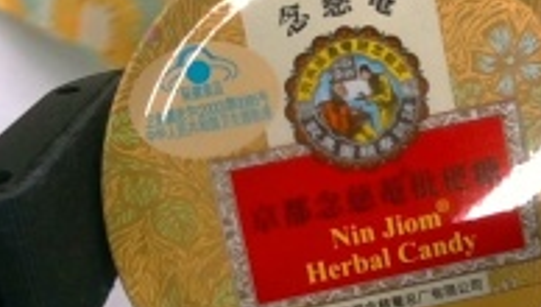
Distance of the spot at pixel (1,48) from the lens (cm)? 24.2 cm or so.
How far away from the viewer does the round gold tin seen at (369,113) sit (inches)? The depth is 2.8 in.
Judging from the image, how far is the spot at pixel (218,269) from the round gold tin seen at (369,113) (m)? I get 0.026 m.
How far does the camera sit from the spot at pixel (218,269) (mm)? Maybe 72 mm.
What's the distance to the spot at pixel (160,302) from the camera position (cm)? Approximately 7.3 cm.
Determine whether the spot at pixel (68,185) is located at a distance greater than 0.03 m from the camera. Yes
